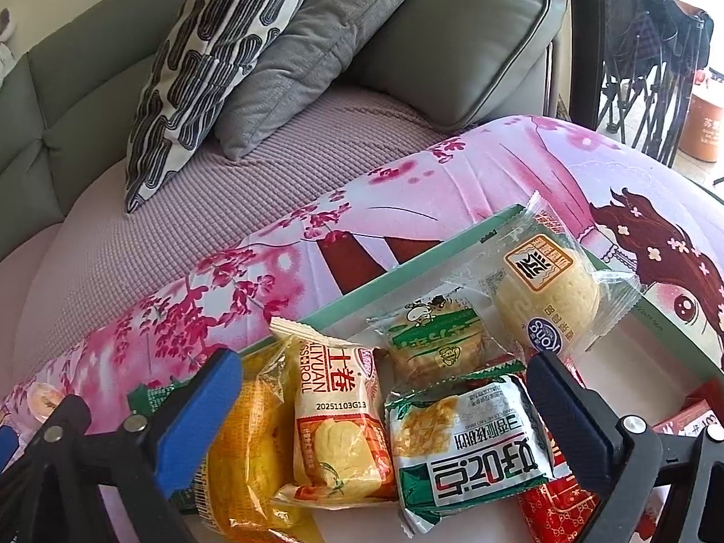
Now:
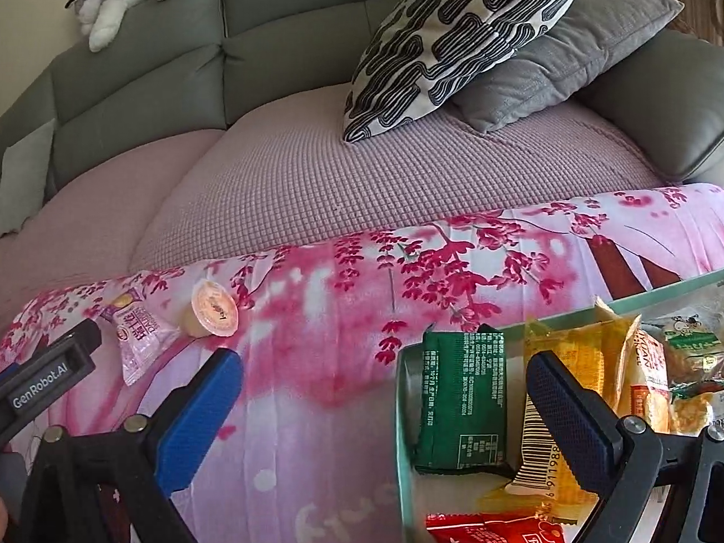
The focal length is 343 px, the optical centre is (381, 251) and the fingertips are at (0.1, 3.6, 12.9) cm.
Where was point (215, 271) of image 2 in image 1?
[52, 370]
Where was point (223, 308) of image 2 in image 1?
[54, 403]
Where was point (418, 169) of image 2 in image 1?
[178, 221]
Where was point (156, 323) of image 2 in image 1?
[20, 429]
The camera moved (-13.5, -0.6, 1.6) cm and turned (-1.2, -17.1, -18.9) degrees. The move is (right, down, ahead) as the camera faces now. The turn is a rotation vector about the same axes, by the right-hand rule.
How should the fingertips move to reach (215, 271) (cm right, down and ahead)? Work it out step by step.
Match in image 1: (52, 370)
Lens distortion: too large to triangulate
Estimated depth ≈ 29.8 cm
Right of the camera ≈ -15.8 cm
Down from the camera ≈ 1.9 cm
Offset = (right, down, depth) - fingertips = (-15.8, 1.9, 29.8) - (0.1, 3.6, 12.9) = (-15.9, -1.7, 16.9) cm
Between the fingers? no
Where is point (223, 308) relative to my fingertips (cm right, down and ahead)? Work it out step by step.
Match in image 1: (54, 403)
Lens distortion: too large to triangulate
Estimated depth ≈ 24.6 cm
Right of the camera ≈ -12.4 cm
Down from the camera ≈ 4.5 cm
Offset = (right, down, depth) - fingertips = (-12.4, 4.5, 24.6) - (0.1, 3.6, 12.9) = (-12.5, 0.9, 11.7) cm
Between the fingers? no
